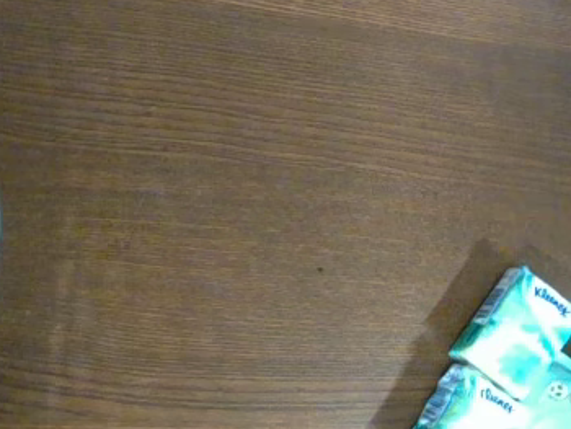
Planning a pinch grasp on the snack bag at x=516, y=335: how wide is it, in cm? Leave out the unit.
5.6

